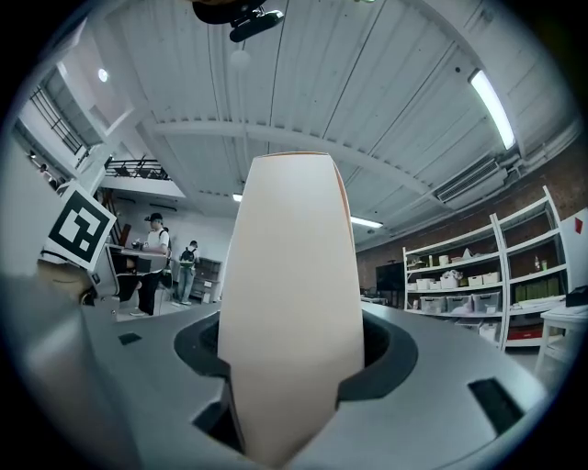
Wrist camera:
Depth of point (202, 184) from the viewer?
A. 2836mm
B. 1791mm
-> A.
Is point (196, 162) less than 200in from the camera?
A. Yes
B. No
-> A.
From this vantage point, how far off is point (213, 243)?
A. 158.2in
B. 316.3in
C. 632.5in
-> A.
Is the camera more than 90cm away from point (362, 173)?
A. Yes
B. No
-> A.
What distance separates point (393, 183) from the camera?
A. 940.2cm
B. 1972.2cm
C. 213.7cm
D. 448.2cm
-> C.
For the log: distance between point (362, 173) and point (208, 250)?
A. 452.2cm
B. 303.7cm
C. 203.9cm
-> A.
